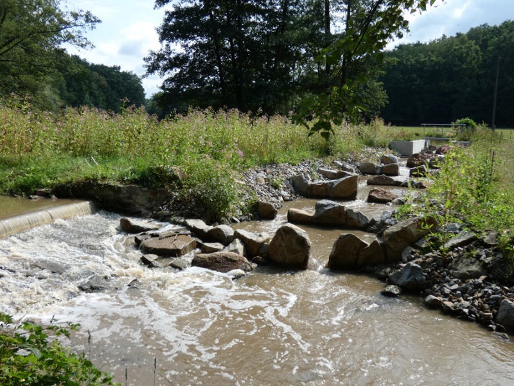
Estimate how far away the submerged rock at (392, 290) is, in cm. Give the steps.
Opposite edges: (381, 291), (400, 293)
Real size: about 24.4 cm
Size in pixels = sqrt((400 - 381)^2 + (293 - 291)^2) = 19 px
Focal length: about 360 px
Depth = focal length * real size / size in pixels = 360 * 24.4 / 19 = 462.3 cm
